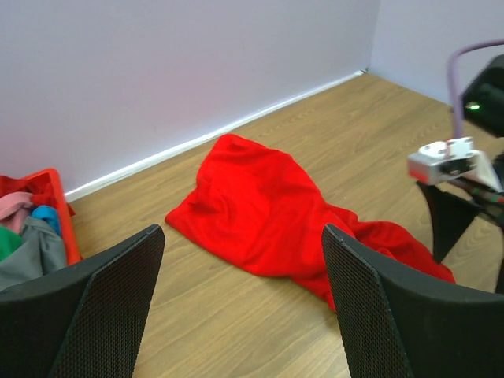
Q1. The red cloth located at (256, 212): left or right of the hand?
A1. Right!

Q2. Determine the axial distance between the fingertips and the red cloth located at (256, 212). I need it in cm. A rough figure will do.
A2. Estimated 24 cm.

